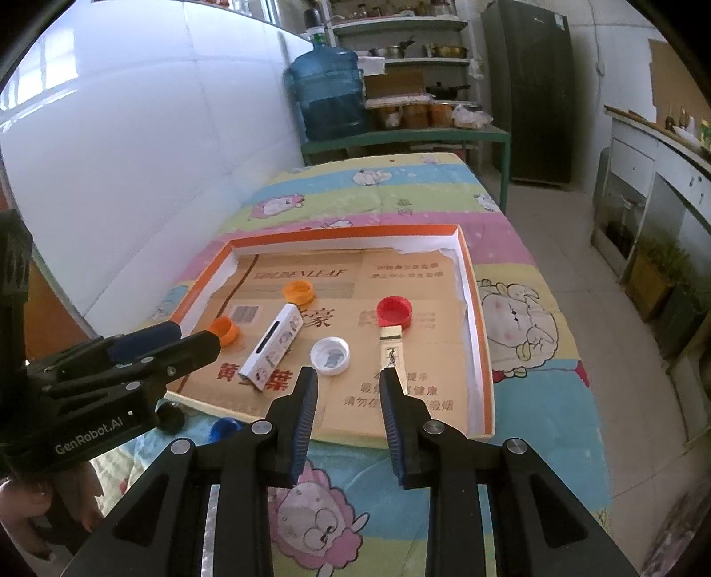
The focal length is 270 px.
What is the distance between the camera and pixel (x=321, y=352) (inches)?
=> approximately 8.6 in
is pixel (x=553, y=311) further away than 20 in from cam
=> no
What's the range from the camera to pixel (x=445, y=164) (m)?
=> approximately 0.542 m
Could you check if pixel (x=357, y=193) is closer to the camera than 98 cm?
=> yes
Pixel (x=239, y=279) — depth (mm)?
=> approximately 332 mm
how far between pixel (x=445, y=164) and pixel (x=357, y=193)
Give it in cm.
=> approximately 24.5 cm
